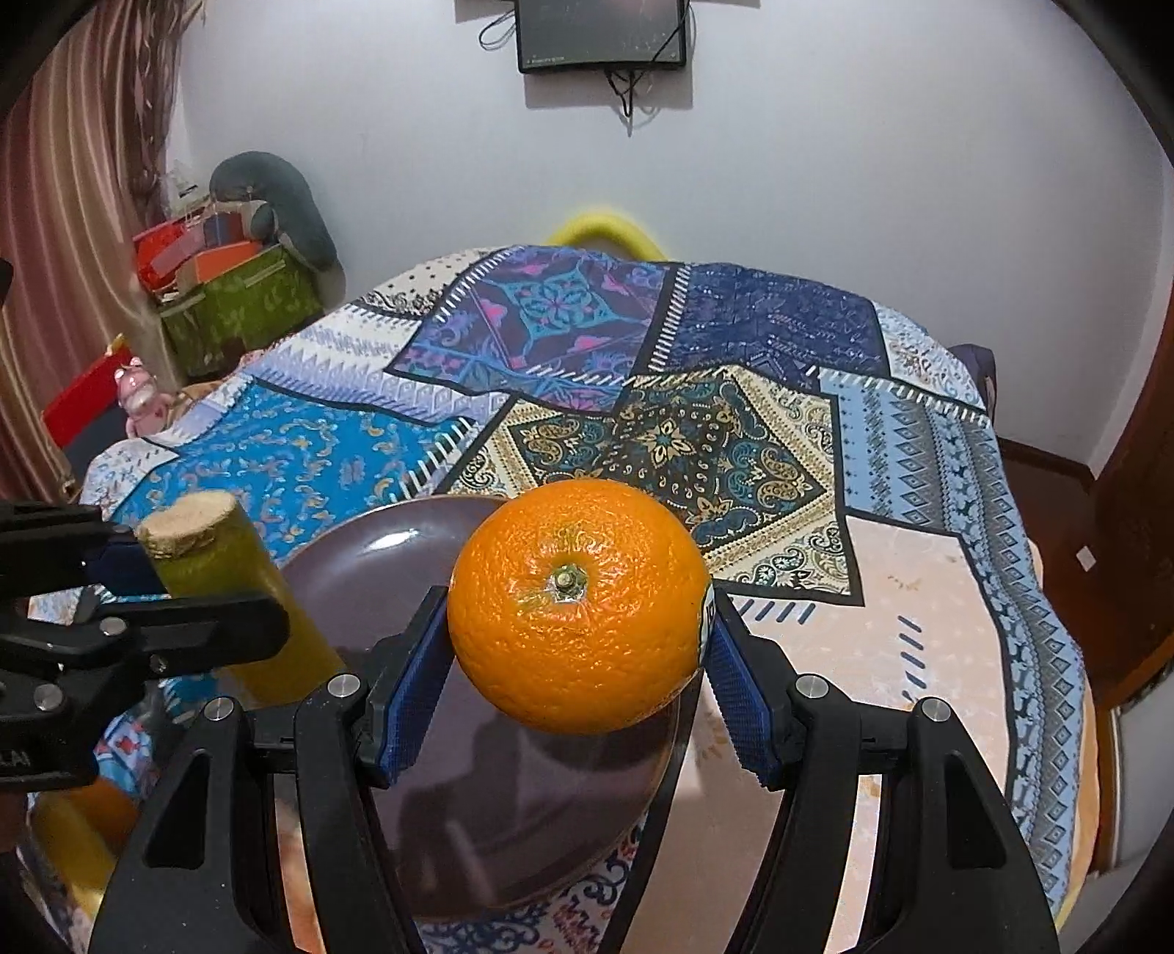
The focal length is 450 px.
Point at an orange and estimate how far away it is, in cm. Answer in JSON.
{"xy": [578, 606], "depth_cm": 8.8}
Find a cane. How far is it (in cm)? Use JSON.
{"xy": [221, 580], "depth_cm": 8.5}
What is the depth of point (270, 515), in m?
0.23
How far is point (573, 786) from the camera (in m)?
0.13
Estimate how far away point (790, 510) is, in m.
0.24
